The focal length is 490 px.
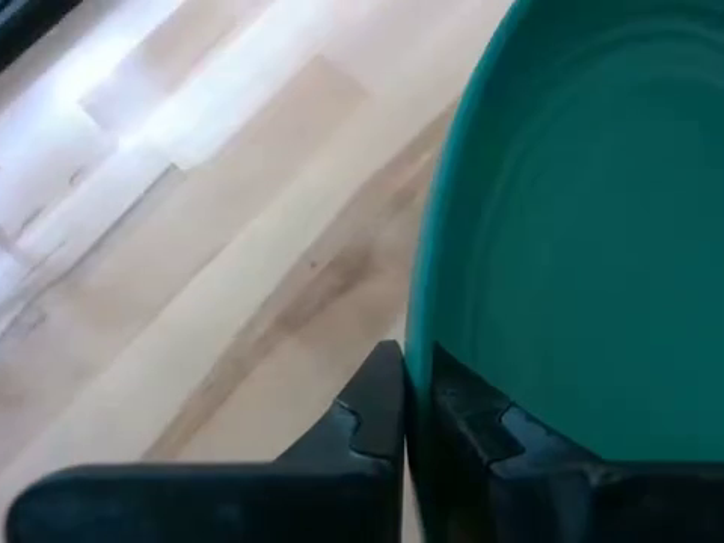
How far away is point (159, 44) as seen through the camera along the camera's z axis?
27.8cm

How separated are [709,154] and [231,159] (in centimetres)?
20.5

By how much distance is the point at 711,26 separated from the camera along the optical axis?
14.7 cm

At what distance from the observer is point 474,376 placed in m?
0.09

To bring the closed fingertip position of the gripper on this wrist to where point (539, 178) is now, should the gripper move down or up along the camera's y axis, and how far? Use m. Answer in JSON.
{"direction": "up", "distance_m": 0.045}

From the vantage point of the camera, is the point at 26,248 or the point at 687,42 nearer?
the point at 687,42

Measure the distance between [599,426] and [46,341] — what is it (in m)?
0.25

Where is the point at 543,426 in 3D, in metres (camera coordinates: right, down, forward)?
(0.025, 0.021, 0.067)

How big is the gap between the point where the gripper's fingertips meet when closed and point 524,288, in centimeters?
4.1

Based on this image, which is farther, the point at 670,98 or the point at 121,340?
the point at 121,340

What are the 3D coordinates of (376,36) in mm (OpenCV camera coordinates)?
(8, -126, 262)

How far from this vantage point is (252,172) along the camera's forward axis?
251mm

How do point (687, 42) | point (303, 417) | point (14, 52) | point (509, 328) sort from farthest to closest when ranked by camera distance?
point (14, 52)
point (303, 417)
point (687, 42)
point (509, 328)

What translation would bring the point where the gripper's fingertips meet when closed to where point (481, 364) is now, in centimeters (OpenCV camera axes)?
(1.9, 0.3, 1.2)

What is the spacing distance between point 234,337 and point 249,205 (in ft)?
0.22

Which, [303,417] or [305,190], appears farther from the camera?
[305,190]

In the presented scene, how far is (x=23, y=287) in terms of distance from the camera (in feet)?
0.82

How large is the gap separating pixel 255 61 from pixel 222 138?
1.89 inches

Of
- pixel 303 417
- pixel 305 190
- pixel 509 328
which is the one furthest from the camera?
pixel 305 190

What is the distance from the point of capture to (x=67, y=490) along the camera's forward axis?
1.36 inches

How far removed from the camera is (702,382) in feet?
0.47

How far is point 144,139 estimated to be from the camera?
26.4cm

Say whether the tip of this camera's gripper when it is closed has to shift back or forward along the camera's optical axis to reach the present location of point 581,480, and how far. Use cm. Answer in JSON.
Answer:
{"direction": "back", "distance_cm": 7.0}

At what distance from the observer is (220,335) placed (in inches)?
9.11

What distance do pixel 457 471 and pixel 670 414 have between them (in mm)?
103

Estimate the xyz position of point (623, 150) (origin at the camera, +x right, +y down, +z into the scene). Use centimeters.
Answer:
(7.6, -3.5, 14.0)

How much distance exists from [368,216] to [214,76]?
12.0cm
